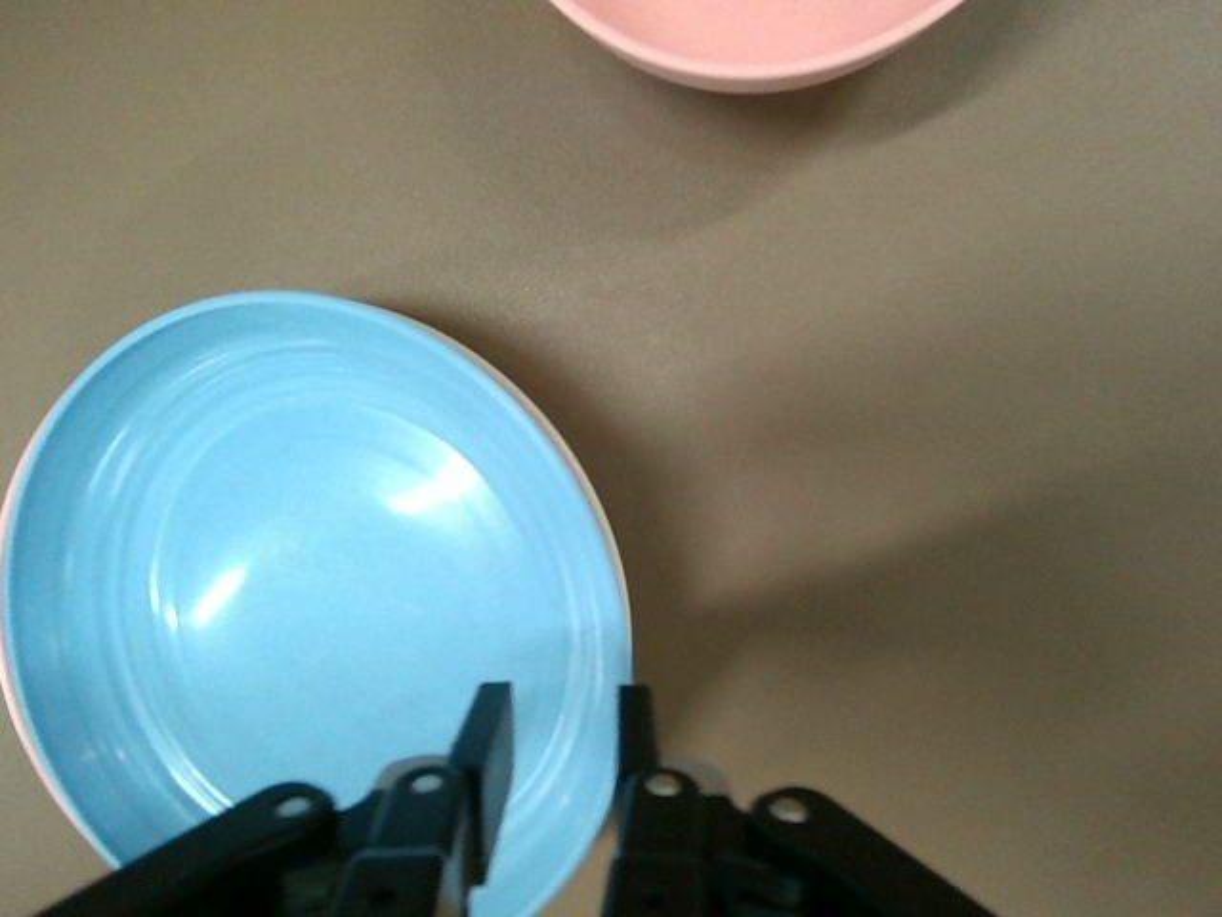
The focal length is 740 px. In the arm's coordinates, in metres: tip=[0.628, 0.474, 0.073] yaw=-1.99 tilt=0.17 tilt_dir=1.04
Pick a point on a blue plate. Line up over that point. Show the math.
Blue plate: at (294, 524)
Going straight down, the gripper lands at: (599, 665)
Error right in the image ≈ -0.101 m
Error up in the image ≈ 0.034 m
Image right, in the arm's axes = (cos(yaw), sin(yaw)) = (cos(-1.99), sin(-1.99)) = (-0.407, -0.913)
Image up, in the arm's axes = (-sin(yaw), cos(yaw)) = (0.913, -0.407)
Move = error right × image right + error up × image up = -0.101 × (-0.407, -0.913) + 0.034 × (0.913, -0.407) = (0.072, 0.078) m
New position = tip + move = (0.628, 0.474) + (0.072, 0.078) = (0.700, 0.552) m
Length of the move = √(0.072² + 0.078²) = 0.106 m
Lined up to begin with (within 0.02 m)? 0.106 ≥ 0.02, so no
